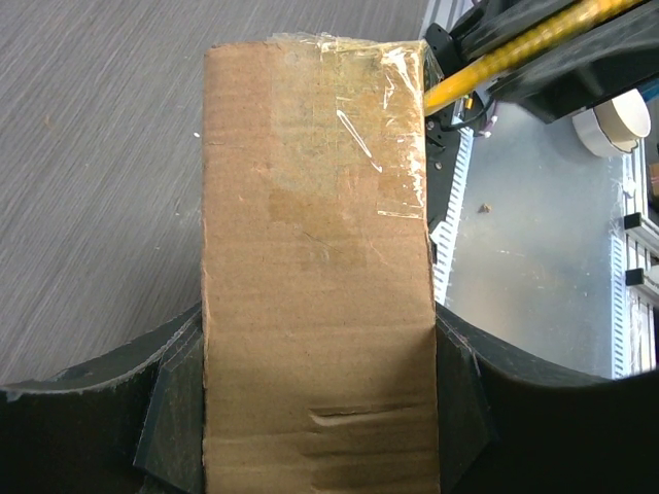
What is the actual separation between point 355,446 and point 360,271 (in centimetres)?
4.4

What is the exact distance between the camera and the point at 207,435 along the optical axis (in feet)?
0.33

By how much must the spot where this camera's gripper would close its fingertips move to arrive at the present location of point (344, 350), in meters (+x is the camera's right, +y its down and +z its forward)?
(0.007, 0.008, -0.046)

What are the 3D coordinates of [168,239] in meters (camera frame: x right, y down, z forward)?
(-0.136, -0.008, 0.338)

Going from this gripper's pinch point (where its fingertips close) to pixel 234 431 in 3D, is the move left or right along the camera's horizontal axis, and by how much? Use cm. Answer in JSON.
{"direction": "left", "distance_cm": 2.1}

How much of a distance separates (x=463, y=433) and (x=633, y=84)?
18.3 centimetres

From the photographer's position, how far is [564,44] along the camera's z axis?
14.3 cm

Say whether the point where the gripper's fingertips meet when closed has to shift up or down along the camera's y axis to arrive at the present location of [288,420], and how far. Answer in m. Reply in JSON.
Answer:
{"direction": "down", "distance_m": 0.025}

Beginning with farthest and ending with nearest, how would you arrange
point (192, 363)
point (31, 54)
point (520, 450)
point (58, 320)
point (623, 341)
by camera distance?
point (623, 341)
point (31, 54)
point (58, 320)
point (192, 363)
point (520, 450)

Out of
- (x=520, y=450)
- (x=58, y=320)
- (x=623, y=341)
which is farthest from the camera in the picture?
(x=623, y=341)

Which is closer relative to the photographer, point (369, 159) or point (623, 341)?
point (369, 159)

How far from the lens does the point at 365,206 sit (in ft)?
0.36

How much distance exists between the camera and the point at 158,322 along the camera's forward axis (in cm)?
31.8

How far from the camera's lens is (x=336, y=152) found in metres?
0.11

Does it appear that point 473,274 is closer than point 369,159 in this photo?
No

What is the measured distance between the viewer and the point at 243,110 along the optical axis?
11.0cm

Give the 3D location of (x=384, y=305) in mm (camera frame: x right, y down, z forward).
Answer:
(14, 15, 106)

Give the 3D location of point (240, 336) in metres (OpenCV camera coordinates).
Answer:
(-0.023, 0.022, 0.103)

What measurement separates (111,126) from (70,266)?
4.85 inches

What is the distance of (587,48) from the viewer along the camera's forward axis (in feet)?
0.47

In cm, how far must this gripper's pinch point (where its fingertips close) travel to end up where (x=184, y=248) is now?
22.8

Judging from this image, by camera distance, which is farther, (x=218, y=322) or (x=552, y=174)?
(x=552, y=174)

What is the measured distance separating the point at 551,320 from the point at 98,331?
546 millimetres

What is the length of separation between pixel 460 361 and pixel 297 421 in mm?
43

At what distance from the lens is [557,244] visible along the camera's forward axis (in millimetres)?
609

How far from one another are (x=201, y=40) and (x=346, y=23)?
20.0cm

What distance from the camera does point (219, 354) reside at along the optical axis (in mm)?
102
